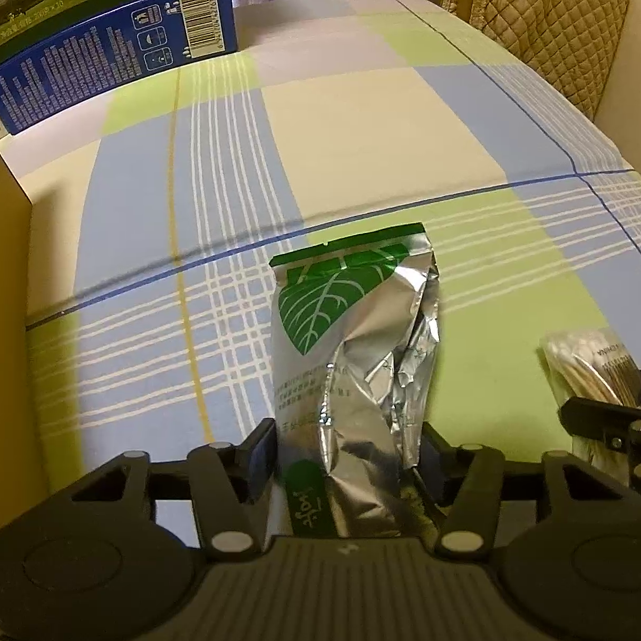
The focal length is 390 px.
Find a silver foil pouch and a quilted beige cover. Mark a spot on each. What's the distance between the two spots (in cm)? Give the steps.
Silver foil pouch: pixel (353, 322), depth: about 14.1 cm
Quilted beige cover: pixel (567, 41), depth: about 50.7 cm
Offset across the image: about 69.6 cm
Depth offset = 50.7 - 14.1 = 36.6 cm
Distance = sqrt(offset across the image^2 + depth offset^2) = sqrt(69.6^2 + 36.6^2) = 78.6 cm
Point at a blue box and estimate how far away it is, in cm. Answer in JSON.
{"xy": [140, 39], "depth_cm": 26.3}
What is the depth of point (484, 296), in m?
0.202
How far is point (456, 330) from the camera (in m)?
0.193
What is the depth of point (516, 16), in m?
0.442
